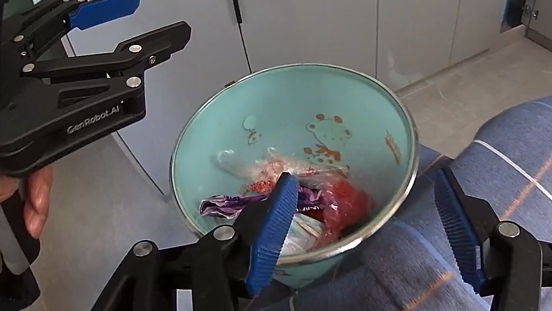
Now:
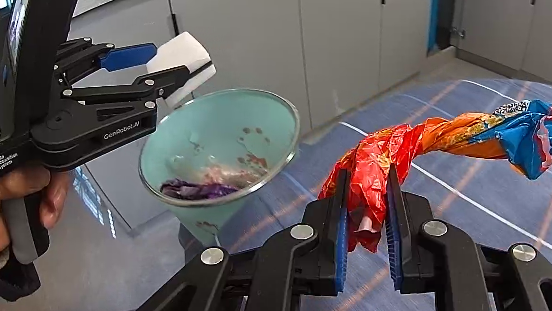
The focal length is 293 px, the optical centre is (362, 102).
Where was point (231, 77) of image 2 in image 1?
[294, 35]
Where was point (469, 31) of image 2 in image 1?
[542, 12]
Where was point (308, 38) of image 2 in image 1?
[384, 0]
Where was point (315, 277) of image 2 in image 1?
on the gripper
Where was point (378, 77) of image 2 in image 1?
[449, 50]
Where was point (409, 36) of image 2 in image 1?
[486, 9]
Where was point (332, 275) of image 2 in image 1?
on the gripper
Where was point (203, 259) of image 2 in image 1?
on the gripper
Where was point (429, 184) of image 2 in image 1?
out of view
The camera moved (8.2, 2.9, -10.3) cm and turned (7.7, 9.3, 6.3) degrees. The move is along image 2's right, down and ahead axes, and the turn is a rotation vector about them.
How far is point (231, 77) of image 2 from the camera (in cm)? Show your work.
In image 1: (294, 35)
Lens distortion: too large to triangulate
Depth by eye ≈ 79.9 cm
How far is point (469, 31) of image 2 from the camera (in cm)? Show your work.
In image 1: (542, 12)
Lens distortion: too large to triangulate
Depth by eye ≈ 177.6 cm
